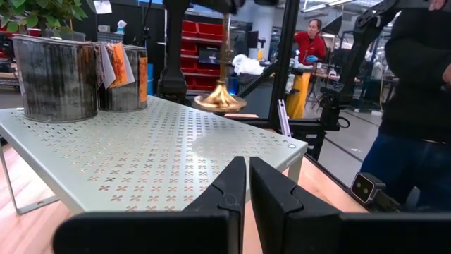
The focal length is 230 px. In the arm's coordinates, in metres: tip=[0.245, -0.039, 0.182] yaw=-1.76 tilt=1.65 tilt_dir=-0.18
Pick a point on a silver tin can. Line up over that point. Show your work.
Silver tin can: pixel (55, 61)
Going straight down, the gripper lands at: (237, 245)
Gap right in the picture ≈ -0.204 m
Gap up in the picture ≈ 0.154 m
Picture right, in the arm's axes = (cos(yaw), sin(yaw)) = (cos(-1.76), sin(-1.76)) = (-0.188, -0.982)
Picture up, in the arm's axes = (-sin(yaw), cos(yaw)) = (0.982, -0.188)
Move = gap right × picture right + gap up × picture up = -0.204 × (-0.188, -0.982) + 0.154 × (0.982, -0.188) = (0.190, 0.171) m
Target = tip + move = (0.245, -0.039) + (0.190, 0.171) = (0.435, 0.132) m
Length of the move = √(0.190² + 0.171²) = 0.256 m
Lined up to begin with (within 0.02 m)? 0.256 ≥ 0.02, so no
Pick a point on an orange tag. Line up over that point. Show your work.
Orange tag: pixel (118, 61)
Going straight down, the gripper lands at: (237, 245)
Gap right in the picture ≈ -0.158 m
Gap up in the picture ≈ 0.203 m
Picture right, in the arm's axes = (cos(yaw), sin(yaw)) = (cos(-1.76), sin(-1.76)) = (-0.188, -0.982)
Picture up, in the arm's axes = (-sin(yaw), cos(yaw)) = (0.982, -0.188)
Move = gap right × picture right + gap up × picture up = -0.158 × (-0.188, -0.982) + 0.203 × (0.982, -0.188) = (0.229, 0.117) m
Target = tip + move = (0.245, -0.039) + (0.229, 0.117) = (0.474, 0.078) m
Length of the move = √(0.229² + 0.117²) = 0.257 m
Lined up to begin with (within 0.02 m)? 0.257 ≥ 0.02, so no
